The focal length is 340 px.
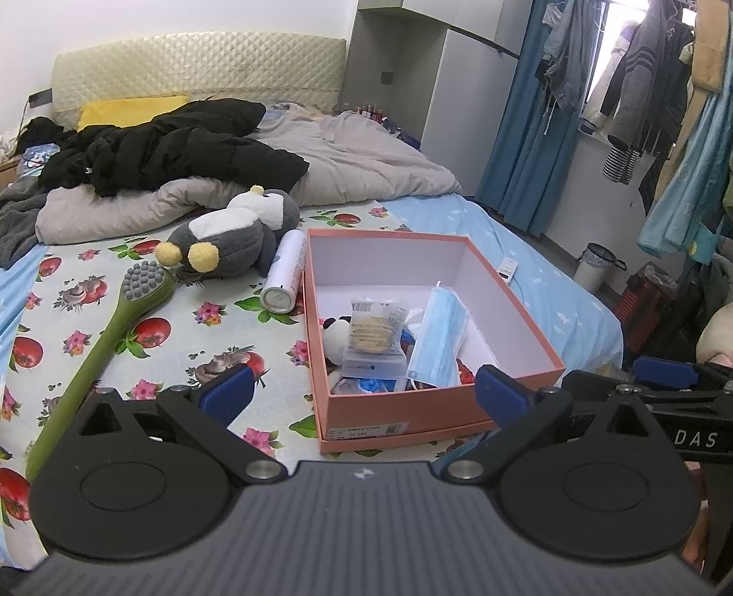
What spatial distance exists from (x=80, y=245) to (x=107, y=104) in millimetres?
1314

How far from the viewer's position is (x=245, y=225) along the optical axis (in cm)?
58.3

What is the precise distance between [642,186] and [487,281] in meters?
1.151

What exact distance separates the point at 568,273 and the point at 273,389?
7.374 ft

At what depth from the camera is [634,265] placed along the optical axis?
1.753 metres

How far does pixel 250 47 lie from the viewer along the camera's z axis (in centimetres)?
154.0

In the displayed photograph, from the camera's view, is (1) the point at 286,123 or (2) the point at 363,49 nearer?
(1) the point at 286,123

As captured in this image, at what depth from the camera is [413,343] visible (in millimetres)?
487

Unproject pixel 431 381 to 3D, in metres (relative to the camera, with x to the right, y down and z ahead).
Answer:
(0.087, 0.122, 0.434)

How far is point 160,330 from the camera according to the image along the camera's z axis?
48.2 centimetres

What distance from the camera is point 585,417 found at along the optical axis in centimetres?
7.4

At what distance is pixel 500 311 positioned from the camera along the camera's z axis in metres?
0.537

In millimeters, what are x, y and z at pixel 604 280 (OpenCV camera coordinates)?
(1656, -53, 1957)

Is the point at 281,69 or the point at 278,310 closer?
the point at 278,310

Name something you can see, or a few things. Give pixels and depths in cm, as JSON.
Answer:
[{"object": "penguin toy", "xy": [229, 243], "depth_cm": 53.3}, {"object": "mask", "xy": [440, 339], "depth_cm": 47.8}, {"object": "pink box", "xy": [403, 404], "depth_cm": 33.9}]

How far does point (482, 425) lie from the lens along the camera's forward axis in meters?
0.407

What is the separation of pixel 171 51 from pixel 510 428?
2.143 metres

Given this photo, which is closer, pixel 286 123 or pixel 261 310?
pixel 261 310
